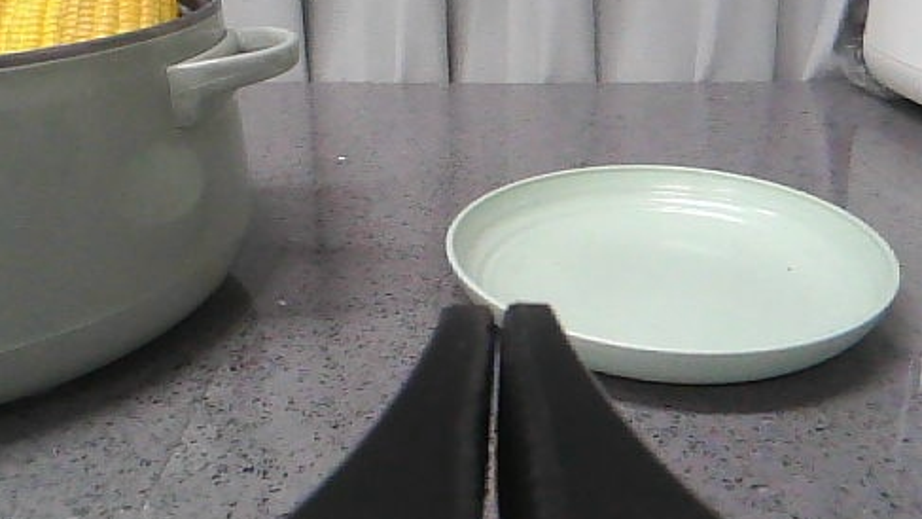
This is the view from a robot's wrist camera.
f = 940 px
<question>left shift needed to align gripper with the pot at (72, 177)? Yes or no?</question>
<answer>Yes</answer>
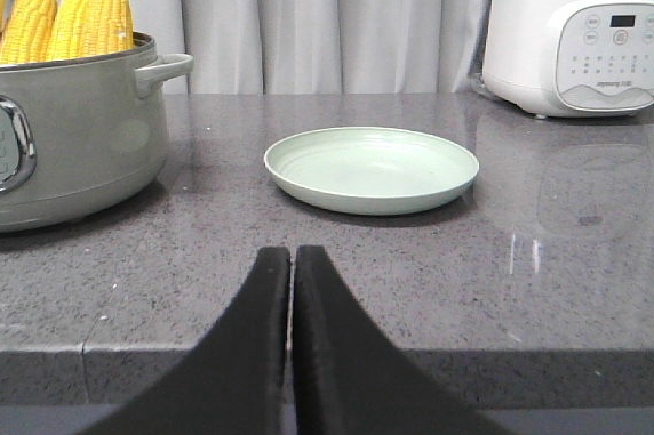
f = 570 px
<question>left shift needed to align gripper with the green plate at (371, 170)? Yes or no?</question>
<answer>No</answer>
